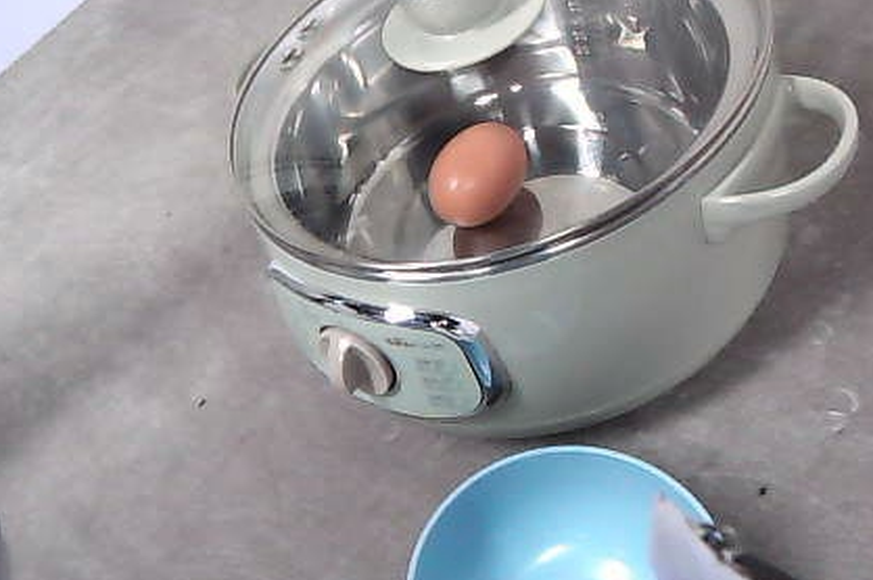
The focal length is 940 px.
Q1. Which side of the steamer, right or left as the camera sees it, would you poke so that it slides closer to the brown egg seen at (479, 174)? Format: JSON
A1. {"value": "right"}

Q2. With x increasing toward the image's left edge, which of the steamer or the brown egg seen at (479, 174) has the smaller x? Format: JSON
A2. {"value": "the steamer"}

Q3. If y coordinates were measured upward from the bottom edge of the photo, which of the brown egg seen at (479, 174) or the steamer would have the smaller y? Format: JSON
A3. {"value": "the steamer"}

